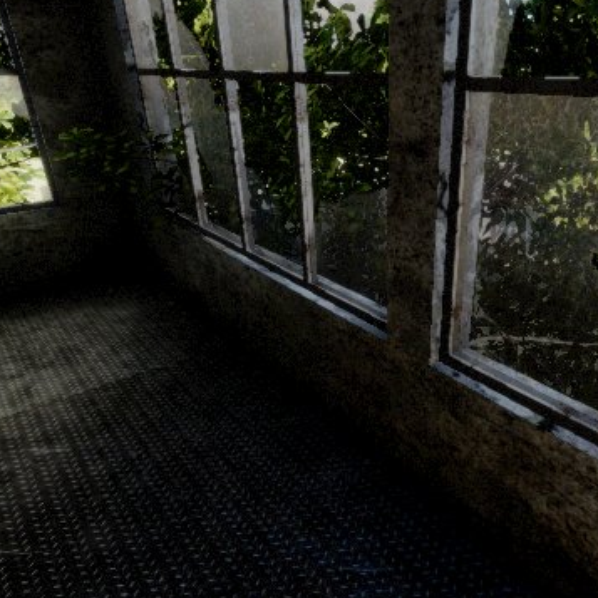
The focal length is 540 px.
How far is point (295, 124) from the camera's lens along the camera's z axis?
3373mm

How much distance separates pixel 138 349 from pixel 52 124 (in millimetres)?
2697

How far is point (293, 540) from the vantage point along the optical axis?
287 cm

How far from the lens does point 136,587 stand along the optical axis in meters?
2.71

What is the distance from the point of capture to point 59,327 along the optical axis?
5.73 meters

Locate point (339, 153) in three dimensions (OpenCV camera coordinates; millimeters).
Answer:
(492, -1599, 6167)

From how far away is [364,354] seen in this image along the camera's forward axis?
3.23 meters

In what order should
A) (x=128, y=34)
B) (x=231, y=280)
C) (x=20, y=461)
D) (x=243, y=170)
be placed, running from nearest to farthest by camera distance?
(x=20, y=461) → (x=243, y=170) → (x=231, y=280) → (x=128, y=34)

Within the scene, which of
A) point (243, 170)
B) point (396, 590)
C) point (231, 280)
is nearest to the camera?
point (396, 590)

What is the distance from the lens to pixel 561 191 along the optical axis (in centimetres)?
716

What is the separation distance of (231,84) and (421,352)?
2.45 meters

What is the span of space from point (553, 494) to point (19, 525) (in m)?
2.93

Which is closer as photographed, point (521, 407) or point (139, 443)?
point (521, 407)

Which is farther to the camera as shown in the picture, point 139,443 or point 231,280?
point 231,280

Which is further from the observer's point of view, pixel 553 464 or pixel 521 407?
pixel 521 407

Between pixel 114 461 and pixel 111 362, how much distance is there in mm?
1449

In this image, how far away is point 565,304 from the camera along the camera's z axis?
492 centimetres

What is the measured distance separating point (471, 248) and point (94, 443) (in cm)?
288

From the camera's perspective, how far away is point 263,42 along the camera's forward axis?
16.8 metres

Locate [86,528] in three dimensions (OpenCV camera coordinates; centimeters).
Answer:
(-118, 131, 313)

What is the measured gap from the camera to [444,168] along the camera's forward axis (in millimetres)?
2353

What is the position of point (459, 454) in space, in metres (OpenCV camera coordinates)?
(0.85, 0.82, 2.67)

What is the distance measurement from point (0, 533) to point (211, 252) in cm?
264
